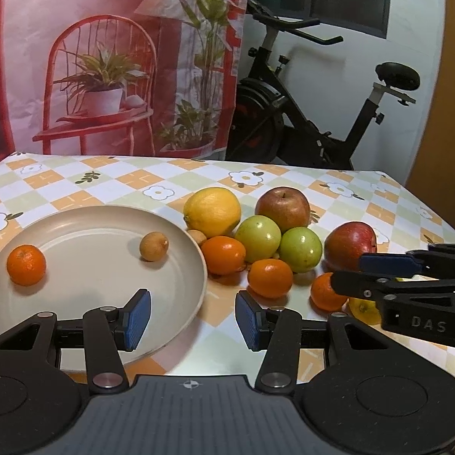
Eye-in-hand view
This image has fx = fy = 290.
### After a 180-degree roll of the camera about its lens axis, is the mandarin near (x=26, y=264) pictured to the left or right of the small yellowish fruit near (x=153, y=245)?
right

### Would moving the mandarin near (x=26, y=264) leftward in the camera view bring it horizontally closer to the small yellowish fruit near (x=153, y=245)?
no

